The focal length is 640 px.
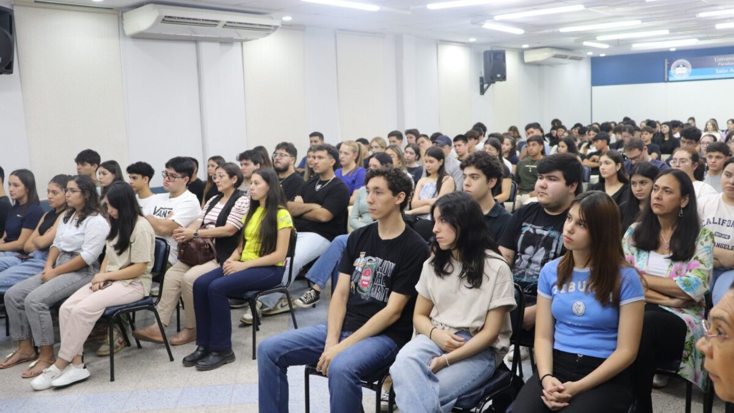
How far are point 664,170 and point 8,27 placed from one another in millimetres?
5800

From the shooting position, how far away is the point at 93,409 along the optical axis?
3.43 m

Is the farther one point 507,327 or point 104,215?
point 104,215

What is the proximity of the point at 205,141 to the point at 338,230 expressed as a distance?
370 cm

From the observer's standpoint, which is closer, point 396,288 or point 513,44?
point 396,288

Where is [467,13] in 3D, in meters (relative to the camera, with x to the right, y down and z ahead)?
(1.40, -2.69, 8.88)

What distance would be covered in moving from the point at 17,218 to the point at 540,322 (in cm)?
423

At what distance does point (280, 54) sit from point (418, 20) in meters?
2.08

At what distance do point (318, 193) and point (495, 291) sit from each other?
2.86 metres

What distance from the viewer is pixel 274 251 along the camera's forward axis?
409 cm

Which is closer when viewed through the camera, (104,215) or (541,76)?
(104,215)

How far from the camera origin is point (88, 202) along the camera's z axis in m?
4.24

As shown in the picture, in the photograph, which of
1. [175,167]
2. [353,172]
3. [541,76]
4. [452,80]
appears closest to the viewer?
[175,167]

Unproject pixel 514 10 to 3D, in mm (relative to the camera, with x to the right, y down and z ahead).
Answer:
(2013, -2678, 8703)

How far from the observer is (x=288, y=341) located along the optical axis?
2814 mm

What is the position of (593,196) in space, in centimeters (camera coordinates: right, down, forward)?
(81, -4, 228)

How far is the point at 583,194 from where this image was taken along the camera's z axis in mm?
2357

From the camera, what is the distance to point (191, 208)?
476cm

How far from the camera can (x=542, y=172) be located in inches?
120

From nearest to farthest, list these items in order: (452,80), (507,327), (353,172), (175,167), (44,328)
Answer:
(507,327), (44,328), (175,167), (353,172), (452,80)

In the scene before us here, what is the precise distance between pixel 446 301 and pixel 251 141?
6.53 metres

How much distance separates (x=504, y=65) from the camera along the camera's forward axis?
43.1ft

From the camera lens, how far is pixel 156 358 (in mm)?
4156
